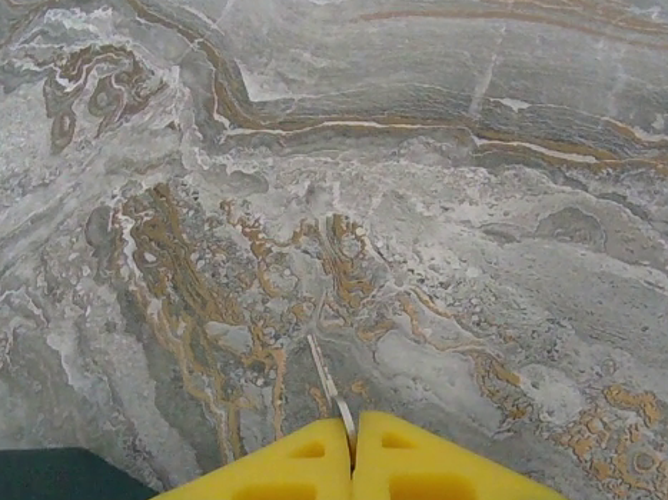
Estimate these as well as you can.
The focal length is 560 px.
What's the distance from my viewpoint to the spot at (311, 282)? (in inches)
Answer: 6.8 in
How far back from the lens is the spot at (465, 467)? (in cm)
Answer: 7.3 cm
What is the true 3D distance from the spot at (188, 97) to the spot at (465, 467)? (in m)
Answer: 0.173 m
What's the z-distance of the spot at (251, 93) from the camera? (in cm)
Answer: 20.0 cm
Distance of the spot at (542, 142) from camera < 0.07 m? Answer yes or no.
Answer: No
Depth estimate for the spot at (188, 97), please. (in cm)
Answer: 20.6 cm
